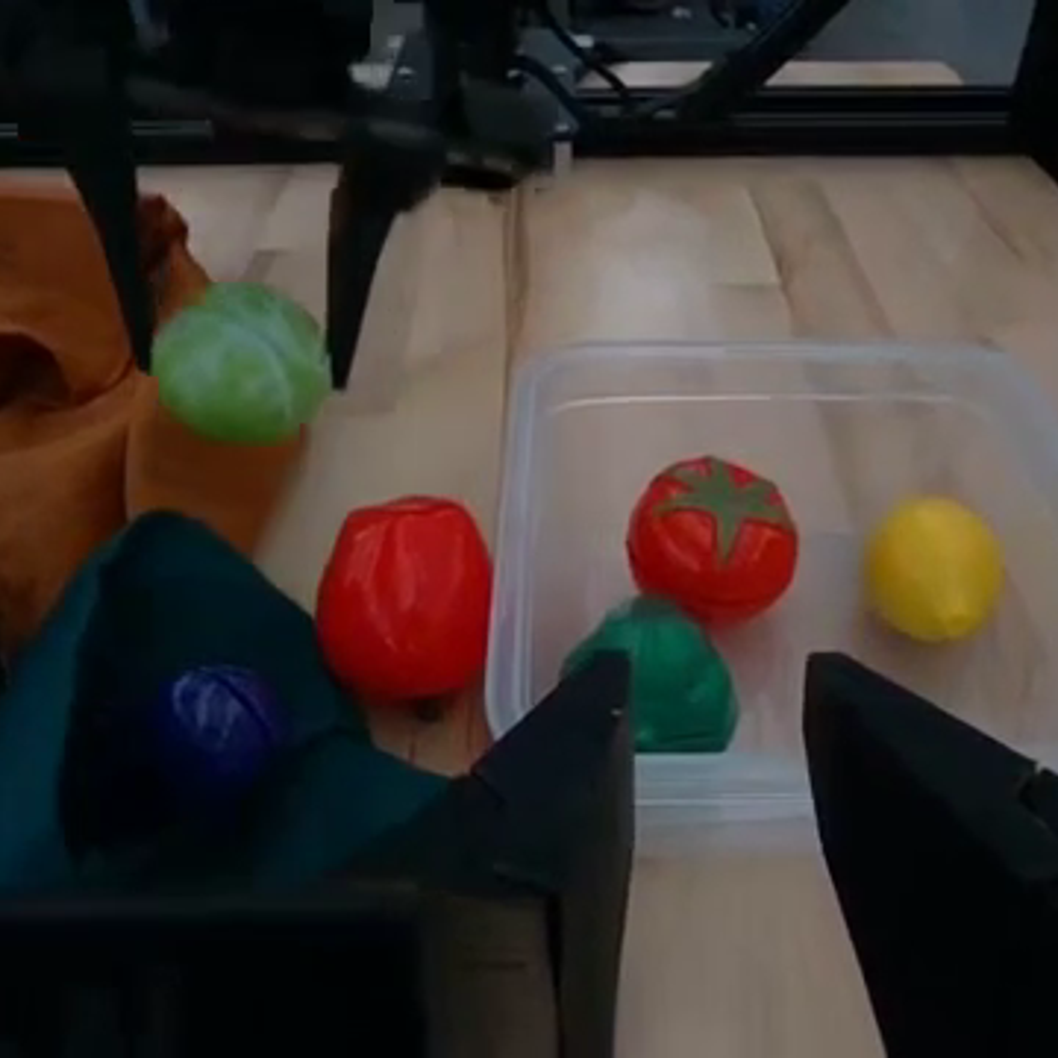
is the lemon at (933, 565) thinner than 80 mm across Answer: yes
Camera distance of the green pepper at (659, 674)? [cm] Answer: Somewhere near 25.0 cm.
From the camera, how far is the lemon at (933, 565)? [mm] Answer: The depth is 289 mm.
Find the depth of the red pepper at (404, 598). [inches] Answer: 10.5 in, roughly.
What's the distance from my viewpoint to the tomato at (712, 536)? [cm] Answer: It's about 28.2 cm away.
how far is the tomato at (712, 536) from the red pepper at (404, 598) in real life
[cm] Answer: Looks like 9.1 cm.
